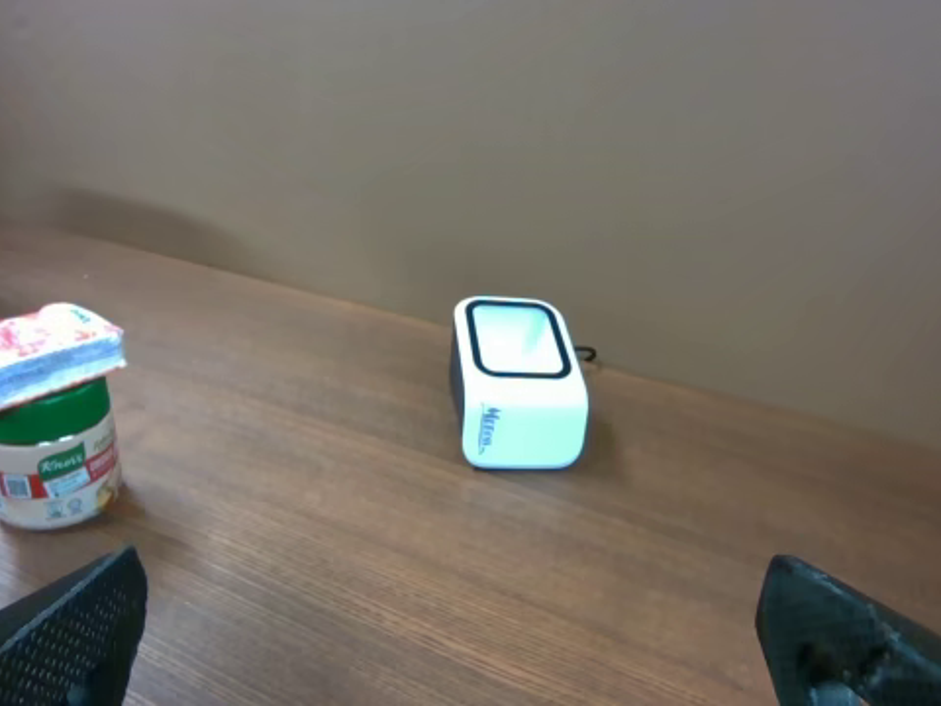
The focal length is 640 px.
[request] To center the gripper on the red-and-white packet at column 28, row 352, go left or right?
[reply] left
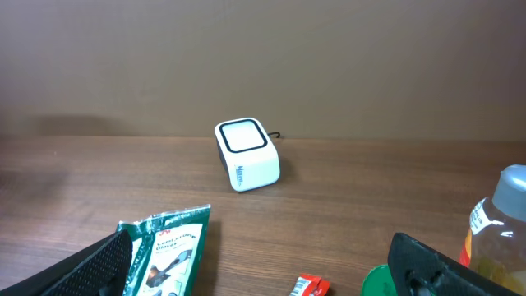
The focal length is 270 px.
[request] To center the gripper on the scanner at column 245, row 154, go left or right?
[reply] left
